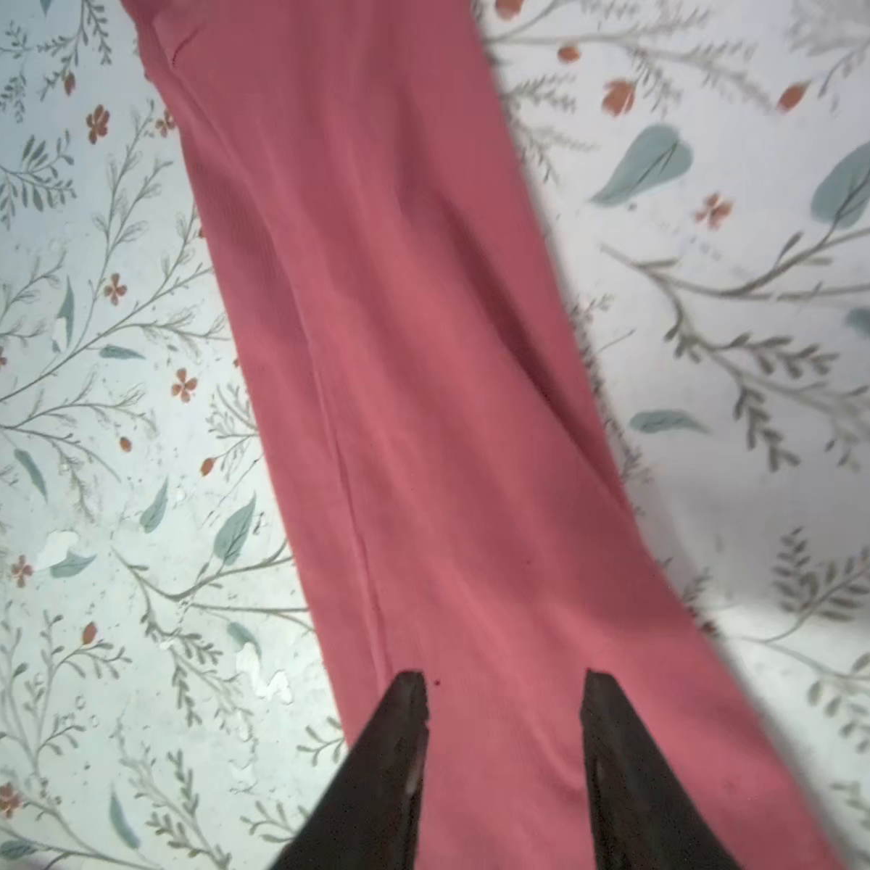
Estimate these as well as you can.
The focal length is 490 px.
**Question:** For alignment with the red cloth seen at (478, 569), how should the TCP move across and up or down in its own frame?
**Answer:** left by 0.3 inches and down by 1.3 inches

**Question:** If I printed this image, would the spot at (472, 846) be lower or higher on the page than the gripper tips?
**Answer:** lower

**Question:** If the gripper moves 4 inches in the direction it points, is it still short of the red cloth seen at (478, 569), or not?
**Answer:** no

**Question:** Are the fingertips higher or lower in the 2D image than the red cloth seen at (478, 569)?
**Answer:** lower

